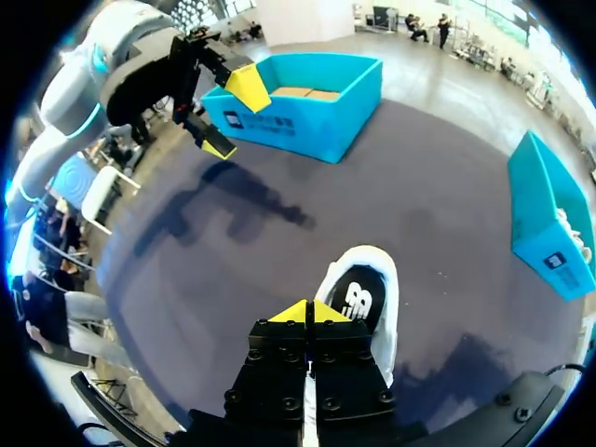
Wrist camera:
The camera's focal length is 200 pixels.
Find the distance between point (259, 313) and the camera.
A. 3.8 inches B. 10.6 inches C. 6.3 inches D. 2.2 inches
B.
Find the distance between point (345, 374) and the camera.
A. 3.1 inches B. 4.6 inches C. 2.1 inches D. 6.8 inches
C.
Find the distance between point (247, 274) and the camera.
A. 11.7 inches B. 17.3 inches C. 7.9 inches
A.
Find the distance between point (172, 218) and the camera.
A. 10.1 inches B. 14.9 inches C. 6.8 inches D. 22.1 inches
B.
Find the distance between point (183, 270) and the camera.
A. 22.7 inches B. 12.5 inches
B.
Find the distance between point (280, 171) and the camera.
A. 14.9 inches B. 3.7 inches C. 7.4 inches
A.
